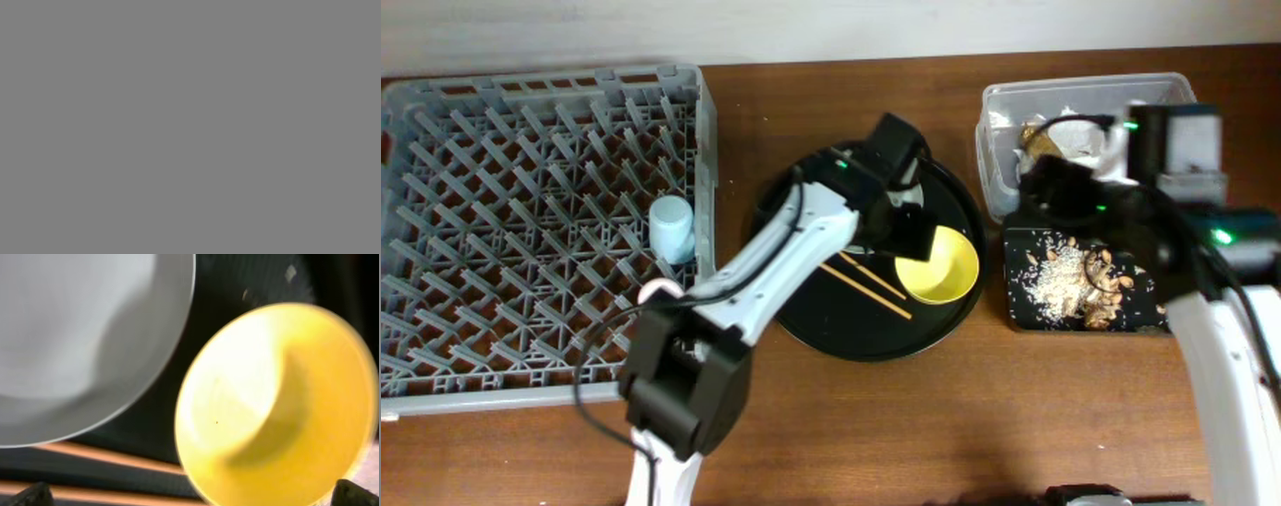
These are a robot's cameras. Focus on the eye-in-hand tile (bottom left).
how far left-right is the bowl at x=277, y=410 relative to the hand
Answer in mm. Looks like 57 mm to the right.
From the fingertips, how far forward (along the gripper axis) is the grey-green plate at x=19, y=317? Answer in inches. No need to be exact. Close to 3 in.
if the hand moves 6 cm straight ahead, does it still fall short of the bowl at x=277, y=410 yes
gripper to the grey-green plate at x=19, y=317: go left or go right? Left, I think.
